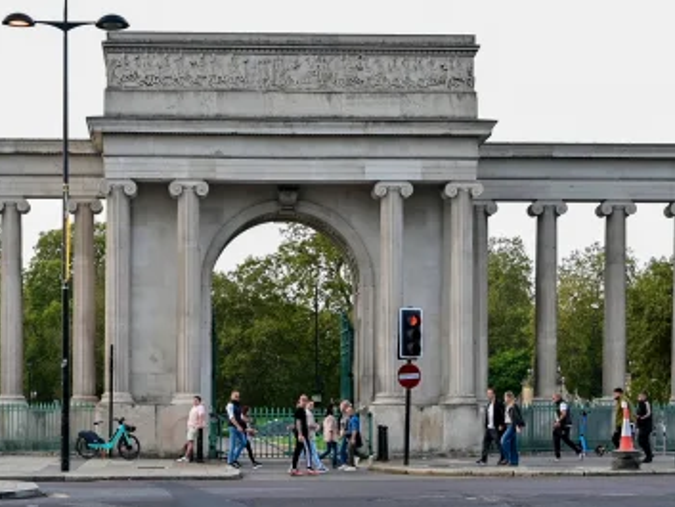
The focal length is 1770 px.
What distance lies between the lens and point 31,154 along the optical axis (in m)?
41.2

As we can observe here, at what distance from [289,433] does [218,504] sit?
1732 cm

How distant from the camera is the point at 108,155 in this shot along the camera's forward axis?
39129mm

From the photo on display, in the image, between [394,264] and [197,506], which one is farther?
[394,264]

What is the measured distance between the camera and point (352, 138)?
39.6m

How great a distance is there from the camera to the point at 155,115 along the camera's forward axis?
3904cm

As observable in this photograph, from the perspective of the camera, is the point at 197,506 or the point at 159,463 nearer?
the point at 197,506

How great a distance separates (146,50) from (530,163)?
31.9 feet

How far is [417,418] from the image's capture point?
40135mm

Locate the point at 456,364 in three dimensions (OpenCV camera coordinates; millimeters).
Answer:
(2660, 2498, 40090)

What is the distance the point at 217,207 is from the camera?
135 feet

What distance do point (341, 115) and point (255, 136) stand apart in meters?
1.97

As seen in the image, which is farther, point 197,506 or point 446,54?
point 446,54

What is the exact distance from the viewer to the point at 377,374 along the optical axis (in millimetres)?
40233

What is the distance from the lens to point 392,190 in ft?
131

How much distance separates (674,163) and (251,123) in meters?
10.6

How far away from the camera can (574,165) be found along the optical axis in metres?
42.5

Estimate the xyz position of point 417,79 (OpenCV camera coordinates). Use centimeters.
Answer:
(180, -391, 3992)

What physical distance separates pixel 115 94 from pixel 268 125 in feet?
11.4

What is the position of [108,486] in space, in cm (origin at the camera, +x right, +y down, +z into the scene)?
(-377, 384, 2891)

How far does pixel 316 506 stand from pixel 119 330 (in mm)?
17315
